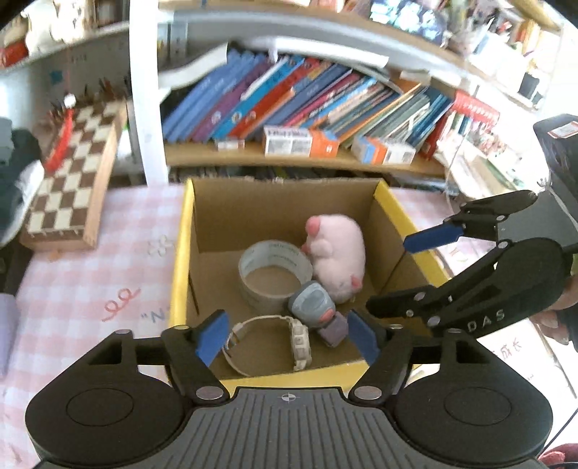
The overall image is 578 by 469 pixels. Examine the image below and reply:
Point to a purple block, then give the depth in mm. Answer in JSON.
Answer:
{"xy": [335, 331], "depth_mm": 272}

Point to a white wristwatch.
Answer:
(285, 341)

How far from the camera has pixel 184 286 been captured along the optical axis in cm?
19.5

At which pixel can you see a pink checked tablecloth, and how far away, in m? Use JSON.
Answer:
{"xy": [83, 289], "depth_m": 0.283}

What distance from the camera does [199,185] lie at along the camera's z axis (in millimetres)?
282

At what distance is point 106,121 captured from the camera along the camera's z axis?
35.0 centimetres

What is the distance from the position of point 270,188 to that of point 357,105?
0.35 metres

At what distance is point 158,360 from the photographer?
8.3 cm

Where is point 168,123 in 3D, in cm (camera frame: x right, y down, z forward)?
(-24.2, -24.9, 45.5)

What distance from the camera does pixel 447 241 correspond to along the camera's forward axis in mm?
204

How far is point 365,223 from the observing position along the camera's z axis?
14.20 inches

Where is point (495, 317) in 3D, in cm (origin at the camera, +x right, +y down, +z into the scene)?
(9.2, 3.1, 9.3)

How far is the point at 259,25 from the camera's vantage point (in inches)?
18.05

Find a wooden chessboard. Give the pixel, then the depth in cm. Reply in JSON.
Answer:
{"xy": [72, 177], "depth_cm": 30.9}

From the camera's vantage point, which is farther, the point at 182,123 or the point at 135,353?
the point at 182,123

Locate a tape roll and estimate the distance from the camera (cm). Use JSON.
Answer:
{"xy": [274, 278], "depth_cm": 33.9}

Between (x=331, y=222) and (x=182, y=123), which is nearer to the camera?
(x=331, y=222)

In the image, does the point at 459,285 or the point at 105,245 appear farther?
the point at 105,245

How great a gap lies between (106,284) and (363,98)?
57.3 centimetres

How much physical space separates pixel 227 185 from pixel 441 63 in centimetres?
58.0

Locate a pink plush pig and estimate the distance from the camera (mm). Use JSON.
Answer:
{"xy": [337, 254], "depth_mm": 305}

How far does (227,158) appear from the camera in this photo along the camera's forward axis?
474 millimetres

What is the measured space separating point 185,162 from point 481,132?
2.541ft
